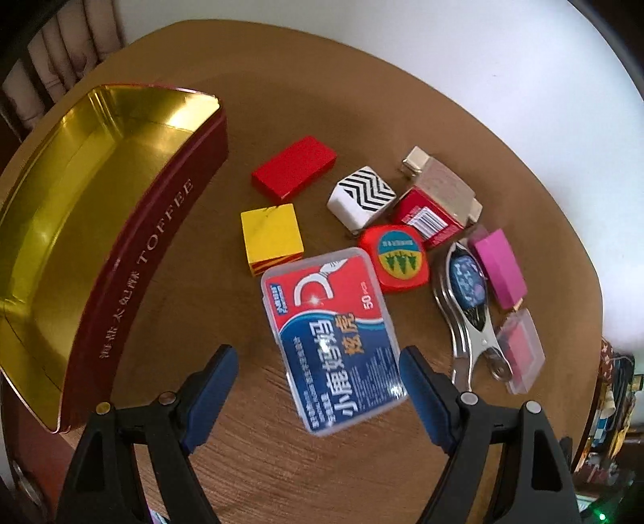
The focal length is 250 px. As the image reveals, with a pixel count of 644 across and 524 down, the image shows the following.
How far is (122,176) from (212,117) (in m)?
0.097

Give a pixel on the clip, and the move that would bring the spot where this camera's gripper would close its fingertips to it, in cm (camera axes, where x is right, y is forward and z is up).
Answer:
(467, 306), offset (10.2, 1.4, 1.4)

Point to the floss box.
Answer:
[330, 338]

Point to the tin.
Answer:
(133, 258)

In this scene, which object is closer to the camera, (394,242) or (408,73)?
(394,242)

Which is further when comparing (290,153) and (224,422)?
(290,153)

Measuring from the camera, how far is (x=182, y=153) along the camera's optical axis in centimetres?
10.9

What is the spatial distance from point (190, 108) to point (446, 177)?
0.190 meters

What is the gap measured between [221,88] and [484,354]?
1.115 feet

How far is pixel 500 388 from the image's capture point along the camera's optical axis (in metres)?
0.161

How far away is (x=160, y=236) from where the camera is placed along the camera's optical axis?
125 mm

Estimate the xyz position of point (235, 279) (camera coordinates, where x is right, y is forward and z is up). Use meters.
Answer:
(-0.049, 0.143, -0.002)

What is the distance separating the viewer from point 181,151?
10.9 centimetres

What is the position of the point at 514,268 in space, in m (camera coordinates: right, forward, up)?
(0.154, 0.147, 0.006)

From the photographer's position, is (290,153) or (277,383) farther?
(290,153)

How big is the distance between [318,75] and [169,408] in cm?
30.7

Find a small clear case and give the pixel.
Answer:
(519, 350)

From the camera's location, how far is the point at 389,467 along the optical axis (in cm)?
13.1

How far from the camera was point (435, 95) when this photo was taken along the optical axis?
0.247 m

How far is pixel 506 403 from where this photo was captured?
159mm

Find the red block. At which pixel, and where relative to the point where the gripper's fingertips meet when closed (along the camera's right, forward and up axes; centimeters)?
(293, 169), offset (-1.5, 2.5, 10.6)

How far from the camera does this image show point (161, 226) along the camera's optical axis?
122 millimetres
